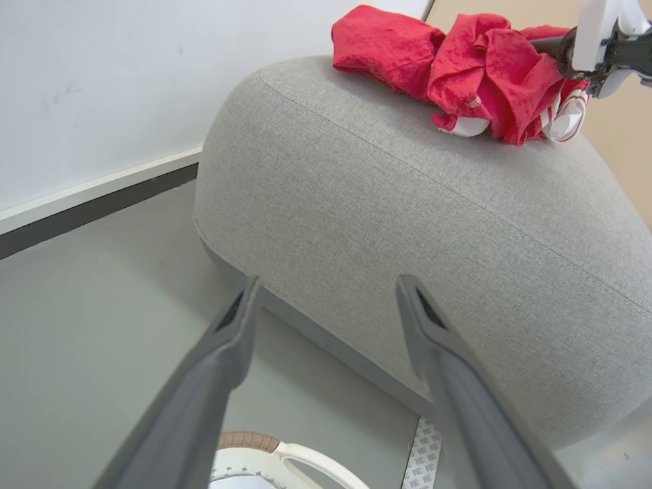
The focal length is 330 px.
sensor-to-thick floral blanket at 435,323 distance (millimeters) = Not in frame.
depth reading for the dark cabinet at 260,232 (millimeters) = Not in frame.
direct distance the spot at 158,171–the seat at 430,224 (millimeters) = 514
the spot at 581,345 depth estimate (millimeters) = 290
clothing position in the image = 484,75
